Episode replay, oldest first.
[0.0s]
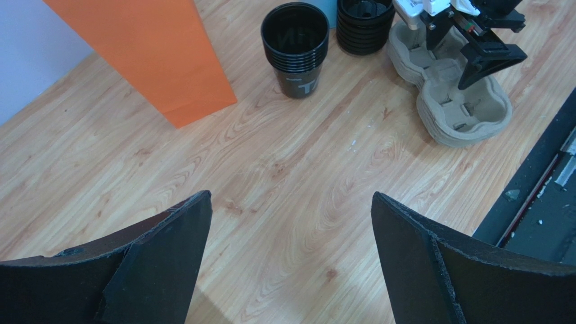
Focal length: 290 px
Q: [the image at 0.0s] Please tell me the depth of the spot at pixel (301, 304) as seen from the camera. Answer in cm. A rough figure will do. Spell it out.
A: Thirty-nine centimetres.
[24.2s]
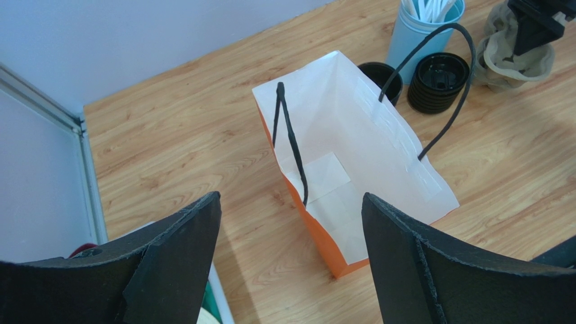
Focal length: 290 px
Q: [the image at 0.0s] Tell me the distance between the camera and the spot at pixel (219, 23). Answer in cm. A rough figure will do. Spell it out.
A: Fifty-five centimetres.
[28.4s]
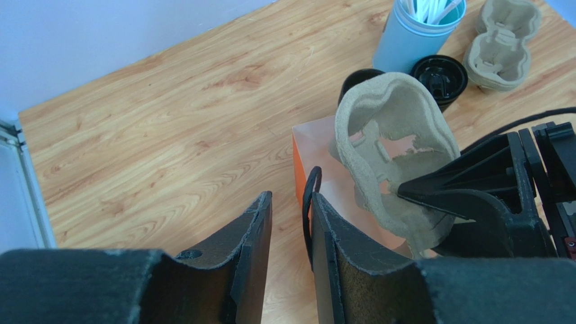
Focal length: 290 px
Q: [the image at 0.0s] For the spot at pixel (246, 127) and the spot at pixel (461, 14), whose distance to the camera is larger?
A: The spot at pixel (246, 127).
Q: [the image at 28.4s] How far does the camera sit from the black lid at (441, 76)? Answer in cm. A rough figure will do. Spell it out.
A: Fifty centimetres.
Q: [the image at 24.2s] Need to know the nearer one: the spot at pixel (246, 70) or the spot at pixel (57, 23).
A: The spot at pixel (57, 23).
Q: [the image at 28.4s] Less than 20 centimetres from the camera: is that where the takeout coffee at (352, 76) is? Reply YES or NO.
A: NO.
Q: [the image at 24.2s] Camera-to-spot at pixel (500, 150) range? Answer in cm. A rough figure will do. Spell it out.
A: Fifty-five centimetres.
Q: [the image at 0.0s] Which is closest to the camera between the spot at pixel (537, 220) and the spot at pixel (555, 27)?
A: The spot at pixel (537, 220).
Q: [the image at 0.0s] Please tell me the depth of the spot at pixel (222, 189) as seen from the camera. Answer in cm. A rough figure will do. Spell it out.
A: Forty-five centimetres.
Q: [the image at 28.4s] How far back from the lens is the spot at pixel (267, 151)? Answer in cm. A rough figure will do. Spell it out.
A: Fifty-four centimetres.
